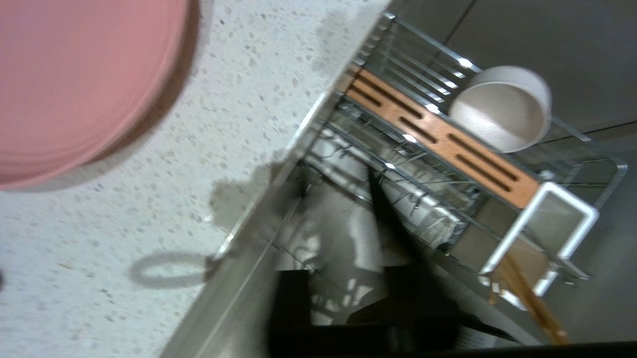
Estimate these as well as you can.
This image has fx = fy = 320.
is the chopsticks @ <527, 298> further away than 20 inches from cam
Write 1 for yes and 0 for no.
0
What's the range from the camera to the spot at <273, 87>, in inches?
Roughly 6.9 inches.
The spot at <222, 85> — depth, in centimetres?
17.6 centimetres, roughly.
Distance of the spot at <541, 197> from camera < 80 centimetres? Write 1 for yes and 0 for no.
1
